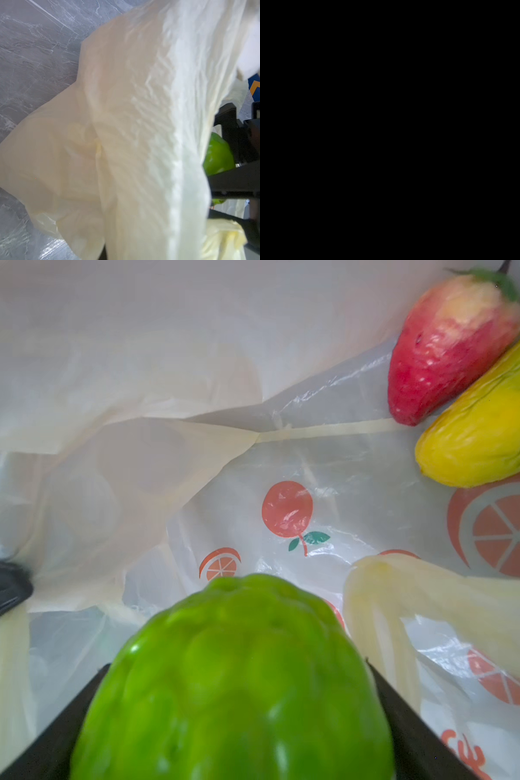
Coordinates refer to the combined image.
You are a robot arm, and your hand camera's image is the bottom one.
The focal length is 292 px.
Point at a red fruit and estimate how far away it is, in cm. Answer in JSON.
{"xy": [448, 346], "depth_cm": 14.8}
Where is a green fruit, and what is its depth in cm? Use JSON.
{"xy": [233, 687], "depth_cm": 5.8}
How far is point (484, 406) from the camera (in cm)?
14.6
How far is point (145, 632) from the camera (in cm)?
7.4
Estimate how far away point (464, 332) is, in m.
0.143
